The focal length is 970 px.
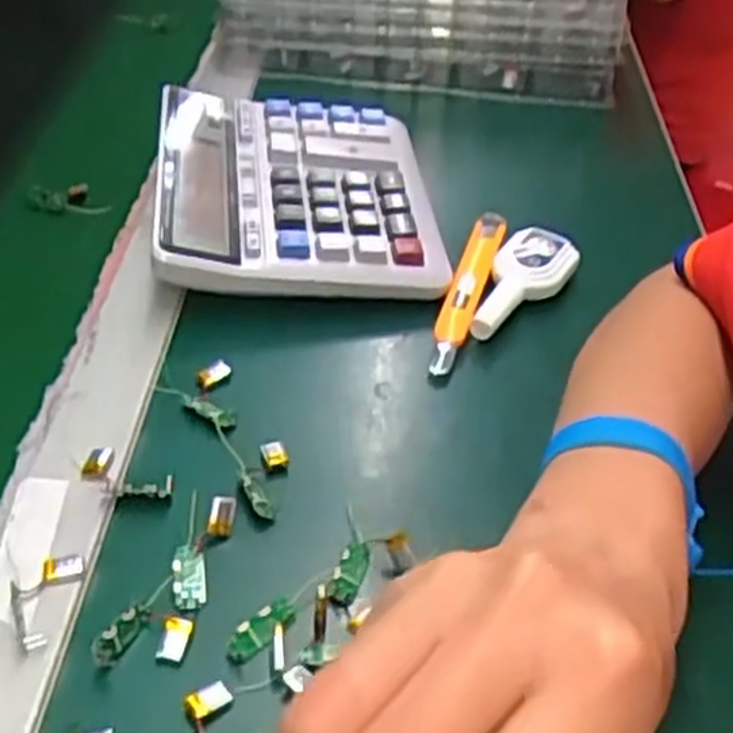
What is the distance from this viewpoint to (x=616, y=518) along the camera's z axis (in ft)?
0.887

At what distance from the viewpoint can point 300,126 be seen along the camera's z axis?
59.1 centimetres

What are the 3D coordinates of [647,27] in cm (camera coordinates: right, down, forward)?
(26.8, -32.4, 90.9)

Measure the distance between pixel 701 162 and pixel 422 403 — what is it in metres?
0.779

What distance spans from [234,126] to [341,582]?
12.36 inches

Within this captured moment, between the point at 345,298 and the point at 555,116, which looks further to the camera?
the point at 555,116

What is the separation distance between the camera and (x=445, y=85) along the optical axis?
714 millimetres

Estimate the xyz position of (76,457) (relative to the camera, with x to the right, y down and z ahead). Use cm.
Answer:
(-12.5, 3.9, 42.7)

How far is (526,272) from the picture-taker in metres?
0.511

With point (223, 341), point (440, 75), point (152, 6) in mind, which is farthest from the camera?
point (152, 6)

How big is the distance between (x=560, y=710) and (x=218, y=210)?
1.271ft

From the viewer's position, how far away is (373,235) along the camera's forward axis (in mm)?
516

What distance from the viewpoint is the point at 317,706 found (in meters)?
0.192

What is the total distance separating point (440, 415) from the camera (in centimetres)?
46.7

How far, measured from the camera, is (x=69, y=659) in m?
0.360

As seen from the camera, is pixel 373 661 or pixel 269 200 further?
pixel 269 200

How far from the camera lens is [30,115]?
83.2 cm

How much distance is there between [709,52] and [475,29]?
443 mm

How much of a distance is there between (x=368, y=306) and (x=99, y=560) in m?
0.190

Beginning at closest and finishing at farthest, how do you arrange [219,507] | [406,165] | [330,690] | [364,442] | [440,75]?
[330,690] < [219,507] < [364,442] < [406,165] < [440,75]

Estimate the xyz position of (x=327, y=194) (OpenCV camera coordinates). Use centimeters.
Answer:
(-2.1, -9.6, 54.0)

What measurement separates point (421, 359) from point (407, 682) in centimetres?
31.0

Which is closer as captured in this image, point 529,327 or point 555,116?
point 529,327
